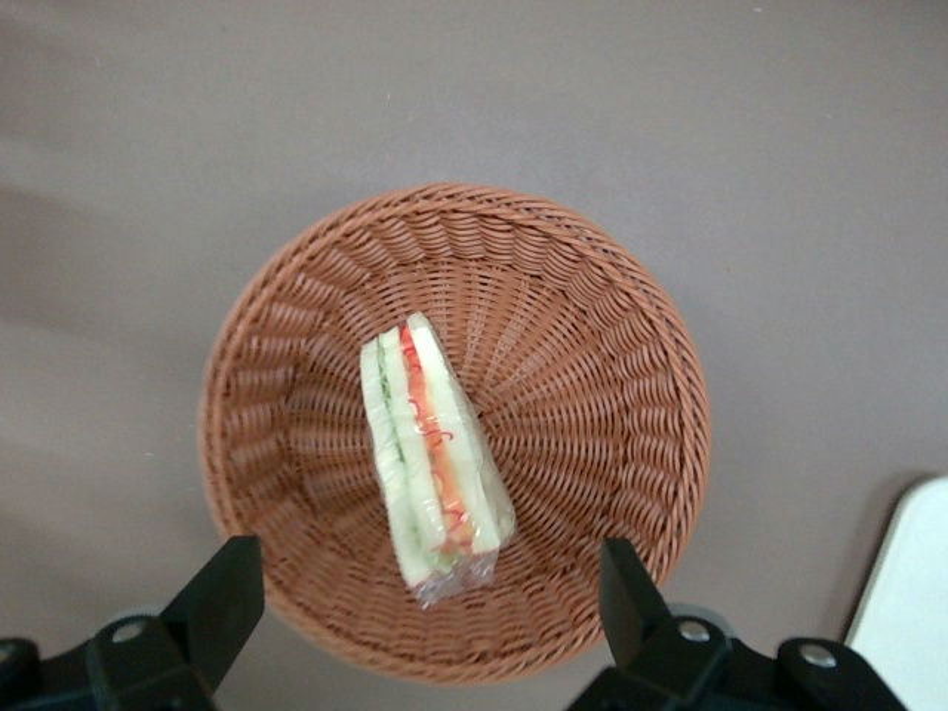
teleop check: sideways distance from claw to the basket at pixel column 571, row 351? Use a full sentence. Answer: The TCP must translate sideways to align with the basket, by 7.3cm right.
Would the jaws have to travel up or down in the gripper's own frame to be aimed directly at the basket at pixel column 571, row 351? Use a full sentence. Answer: For pointing at the basket at pixel column 571, row 351, the required vertical shift in the tool frame is up.
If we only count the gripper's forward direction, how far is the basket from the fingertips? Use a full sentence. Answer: Projected onto the approach axis, the distance from the fingertips to the basket comes to 21.1cm.
